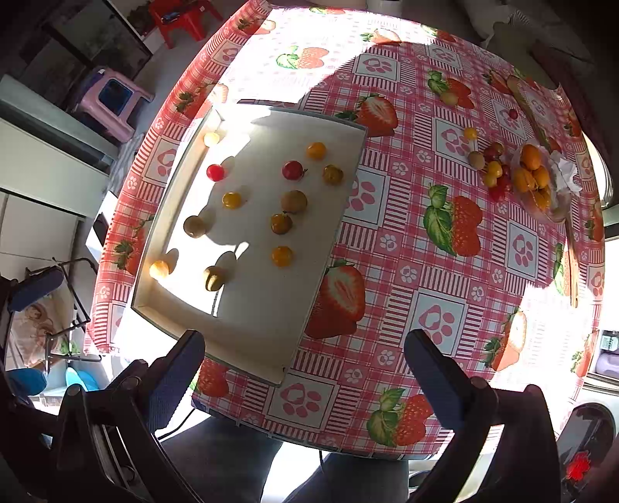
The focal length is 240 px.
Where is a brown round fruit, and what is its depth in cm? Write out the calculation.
Pixel: (293, 201)
Edges: (280, 204), (306, 199)
Size in pixels = sqrt((306 - 280)^2 + (204 - 199)^2) = 26 px
Physical size ≈ 2.7 cm
Distance = focal length * physical size / size in pixels = 240 * 2.7 / 26 = 24.9 cm
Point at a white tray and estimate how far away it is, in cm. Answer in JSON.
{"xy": [250, 324], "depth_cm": 25.1}
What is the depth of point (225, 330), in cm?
25.3
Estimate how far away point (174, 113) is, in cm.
26.4
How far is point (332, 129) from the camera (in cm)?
24.6
